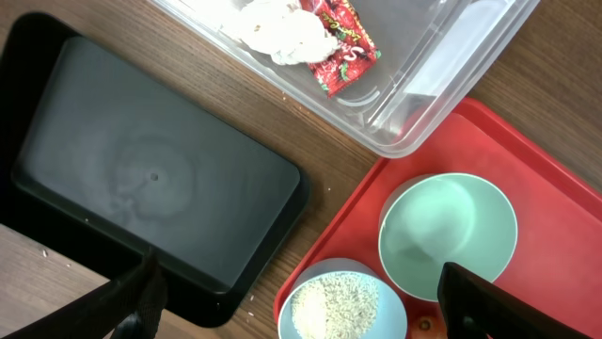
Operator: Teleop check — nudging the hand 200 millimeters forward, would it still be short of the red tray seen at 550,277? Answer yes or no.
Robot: No.
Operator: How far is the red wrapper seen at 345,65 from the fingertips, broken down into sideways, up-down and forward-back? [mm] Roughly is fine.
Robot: Right 37 millimeters, then up 39 millimeters, then forward 199 millimeters.
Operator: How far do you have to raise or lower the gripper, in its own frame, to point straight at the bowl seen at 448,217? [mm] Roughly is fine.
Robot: Down 104 millimeters.
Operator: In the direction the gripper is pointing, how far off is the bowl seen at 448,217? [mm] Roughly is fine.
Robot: 184 millimeters.
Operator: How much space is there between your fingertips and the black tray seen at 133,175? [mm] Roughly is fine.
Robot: 264 millimeters.
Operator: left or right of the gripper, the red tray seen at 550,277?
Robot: Right.
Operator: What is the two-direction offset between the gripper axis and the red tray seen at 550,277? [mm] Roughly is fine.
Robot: Right 266 millimeters, then down 172 millimeters.
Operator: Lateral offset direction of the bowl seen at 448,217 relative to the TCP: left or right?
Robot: Right.
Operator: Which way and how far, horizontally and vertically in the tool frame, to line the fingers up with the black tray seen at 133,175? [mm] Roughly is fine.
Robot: Left 166 millimeters, then down 64 millimeters.
